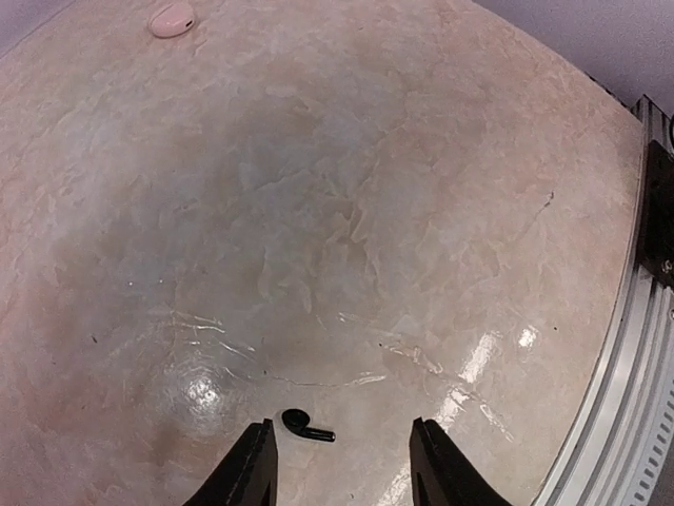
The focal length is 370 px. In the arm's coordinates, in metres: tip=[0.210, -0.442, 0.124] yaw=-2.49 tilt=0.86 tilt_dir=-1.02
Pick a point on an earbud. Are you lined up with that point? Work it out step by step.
Earbud: at (296, 421)
Spot straight below the gripper: (318, 420)
Gap right in the image ≈ -0.013 m
Gap up in the image ≈ 0.000 m
Image right, in the arm's axes = (cos(yaw), sin(yaw)) = (cos(-2.49), sin(-2.49)) = (-0.795, -0.606)
Image up, in the arm's axes = (-sin(yaw), cos(yaw)) = (0.606, -0.795)
Move = gap right × image right + gap up × image up = -0.013 × (-0.795, -0.606) + 0.000 × (0.606, -0.795) = (0.010, 0.008) m
Goal = tip + move = (0.210, -0.442) + (0.010, 0.008) = (0.220, -0.434) m
Length of the move = √(0.010² + 0.008²) = 0.013 m
Lined up (within 0.02 m)? 0.013 < 0.02, so yes
